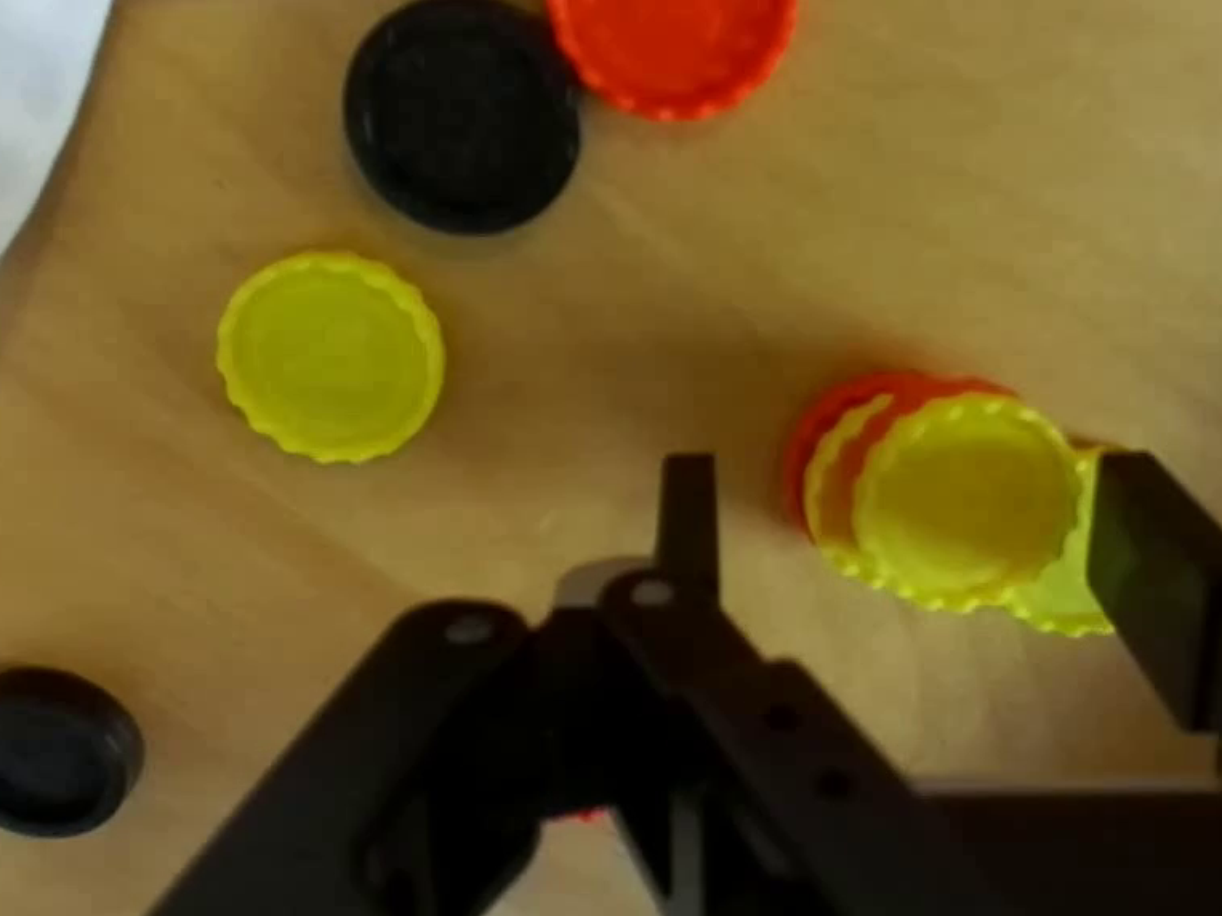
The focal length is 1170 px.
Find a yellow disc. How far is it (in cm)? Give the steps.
Location: (327, 333)
Endpoints: (217, 357), (444, 357)
Size in pixels = 444 - 217 = 227 px
Physical size ≈ 3.3 cm
Distance = focal length · physical size / size in pixels = 1170 · 3.3 / 227 = 17.0 cm
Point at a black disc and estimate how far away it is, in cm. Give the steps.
Location: (462, 90)
Endpoints: (345, 115), (577, 115)
Size in pixels = 577 - 345 = 232 px
Physical size ≈ 3.0 cm
Distance = focal length · physical size / size in pixels = 1170 · 3.0 / 232 = 15.1 cm
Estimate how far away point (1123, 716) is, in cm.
20.1
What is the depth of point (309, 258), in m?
0.165
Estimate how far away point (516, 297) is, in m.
0.171
